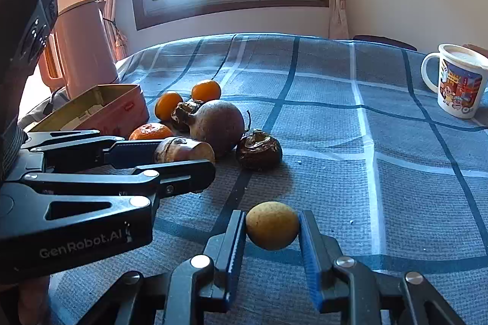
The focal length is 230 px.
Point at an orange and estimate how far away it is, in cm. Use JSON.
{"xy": [207, 90], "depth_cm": 28.8}
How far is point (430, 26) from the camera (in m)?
1.570
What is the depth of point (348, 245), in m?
0.133
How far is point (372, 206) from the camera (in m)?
0.155
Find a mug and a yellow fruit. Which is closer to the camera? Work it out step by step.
Mug: at (454, 91), depth ≈ 25.5 cm
Yellow fruit: at (272, 225), depth ≈ 10.7 cm
Comparison: 10.7 < 25.5
Closer: yellow fruit
